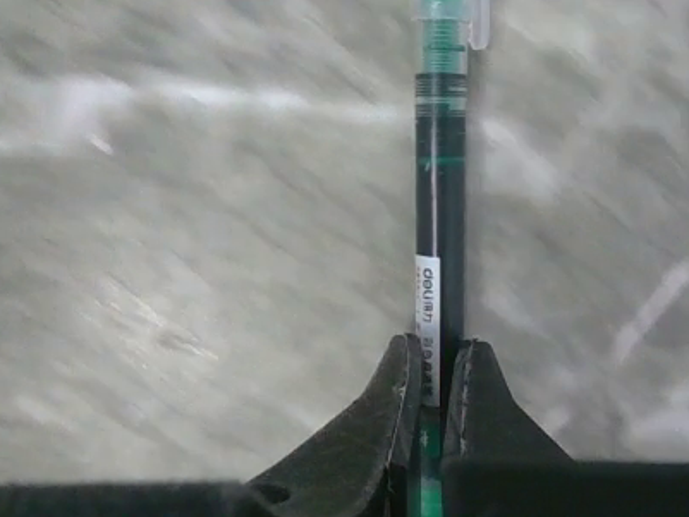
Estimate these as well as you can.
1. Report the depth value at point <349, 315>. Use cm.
15.3 cm.
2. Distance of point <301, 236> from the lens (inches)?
6.0 in.
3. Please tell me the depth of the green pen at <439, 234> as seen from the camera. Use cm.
14.3 cm.
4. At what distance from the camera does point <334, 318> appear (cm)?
15.4 cm.
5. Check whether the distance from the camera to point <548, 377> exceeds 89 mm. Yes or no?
Yes.
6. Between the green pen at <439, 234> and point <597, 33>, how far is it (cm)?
5.0 cm.
